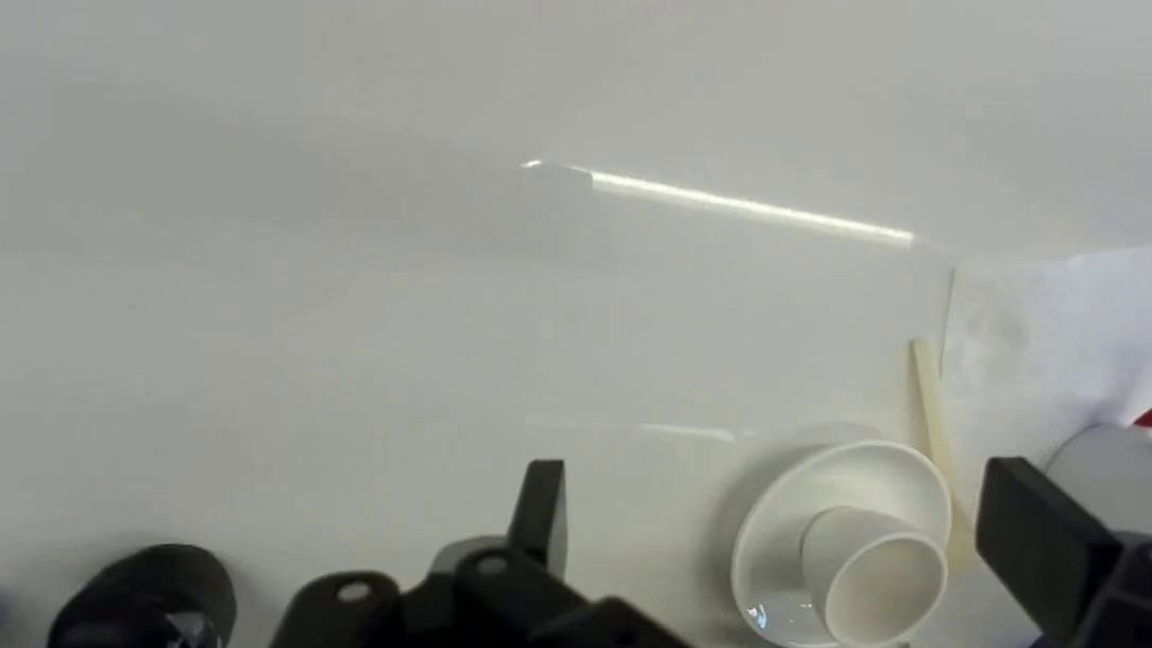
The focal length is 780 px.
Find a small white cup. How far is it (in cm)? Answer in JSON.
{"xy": [871, 577], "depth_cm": 34.5}
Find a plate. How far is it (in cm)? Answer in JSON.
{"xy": [781, 560], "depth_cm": 38.4}
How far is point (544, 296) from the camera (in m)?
0.31
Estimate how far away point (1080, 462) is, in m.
0.41
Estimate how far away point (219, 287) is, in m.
0.28
